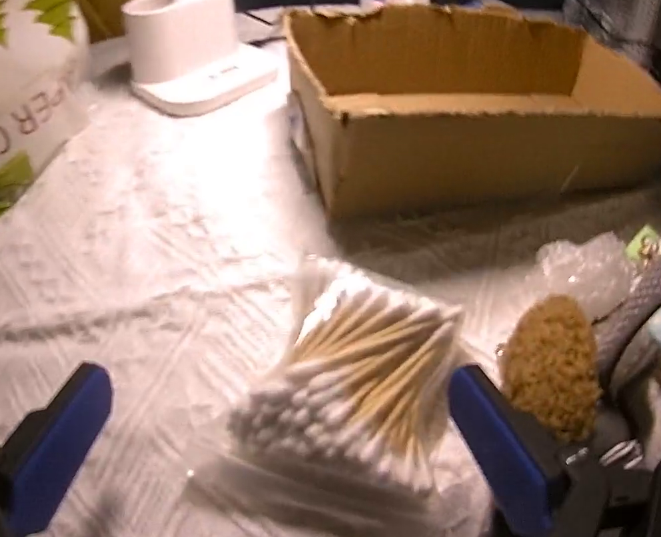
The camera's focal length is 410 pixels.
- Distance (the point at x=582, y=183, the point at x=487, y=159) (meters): 0.09
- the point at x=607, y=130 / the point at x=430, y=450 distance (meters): 0.18
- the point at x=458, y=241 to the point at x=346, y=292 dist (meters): 0.08
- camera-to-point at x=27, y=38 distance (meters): 0.16
